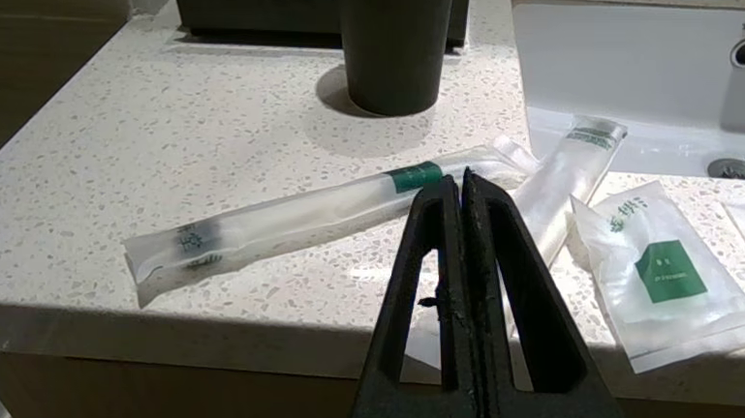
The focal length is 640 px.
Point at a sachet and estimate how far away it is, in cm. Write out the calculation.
Location: (666, 274)
Edges: (597, 292), (716, 256)
Span in pixels = sqrt((716 - 597)^2 + (292 - 256)^2) = 124 px
True span ≈ 6.0 cm
Distance from the camera = focal length * true span / span in pixels = 640 * 6.0 / 124 = 31.0 cm
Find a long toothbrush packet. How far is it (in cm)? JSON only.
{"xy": [315, 224], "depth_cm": 32.2}
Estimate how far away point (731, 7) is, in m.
0.595
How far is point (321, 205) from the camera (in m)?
0.326
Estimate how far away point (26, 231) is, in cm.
32.4
